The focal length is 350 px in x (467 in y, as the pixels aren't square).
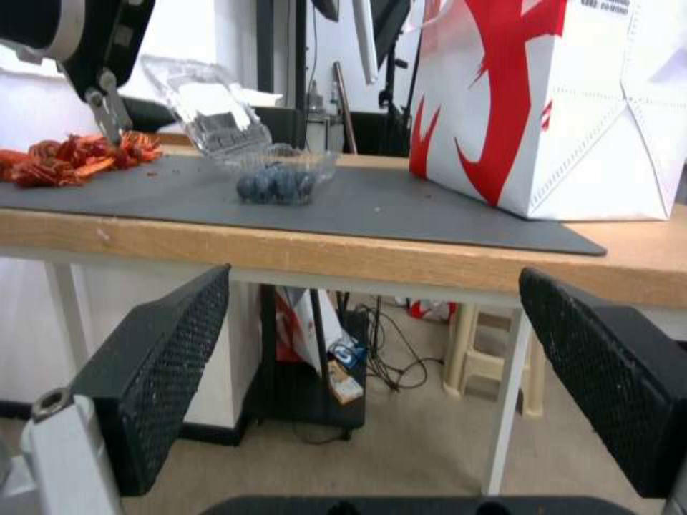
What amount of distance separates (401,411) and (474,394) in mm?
348

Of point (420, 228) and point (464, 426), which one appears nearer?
point (420, 228)

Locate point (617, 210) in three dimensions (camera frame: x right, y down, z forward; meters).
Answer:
(0.296, -0.042, 0.370)

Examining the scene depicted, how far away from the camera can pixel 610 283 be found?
0.832ft

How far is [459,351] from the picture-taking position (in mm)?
1426

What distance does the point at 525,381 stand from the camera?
133.9 centimetres

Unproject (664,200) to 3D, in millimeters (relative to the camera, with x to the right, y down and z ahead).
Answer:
(357, -51, 382)

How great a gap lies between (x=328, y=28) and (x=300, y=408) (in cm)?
225.6

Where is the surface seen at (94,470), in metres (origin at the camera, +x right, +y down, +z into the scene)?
(-0.041, 0.026, 0.057)

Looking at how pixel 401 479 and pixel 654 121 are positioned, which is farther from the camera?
pixel 401 479

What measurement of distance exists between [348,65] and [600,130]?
8.558 ft

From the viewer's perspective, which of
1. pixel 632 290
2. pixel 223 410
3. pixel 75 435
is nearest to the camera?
pixel 75 435

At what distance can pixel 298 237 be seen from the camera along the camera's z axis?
0.274 metres

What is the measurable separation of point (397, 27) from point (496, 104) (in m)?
1.103

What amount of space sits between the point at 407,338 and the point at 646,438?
1747 millimetres

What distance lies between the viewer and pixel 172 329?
8.3 centimetres

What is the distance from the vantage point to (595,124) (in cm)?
34.0

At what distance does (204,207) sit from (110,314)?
94.4cm

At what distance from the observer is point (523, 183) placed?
0.349m

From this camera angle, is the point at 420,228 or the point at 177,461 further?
the point at 177,461

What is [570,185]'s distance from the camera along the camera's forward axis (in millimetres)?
349

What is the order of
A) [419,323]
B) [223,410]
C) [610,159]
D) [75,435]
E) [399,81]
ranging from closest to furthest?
[75,435], [610,159], [223,410], [419,323], [399,81]

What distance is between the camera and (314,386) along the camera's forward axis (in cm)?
130.9
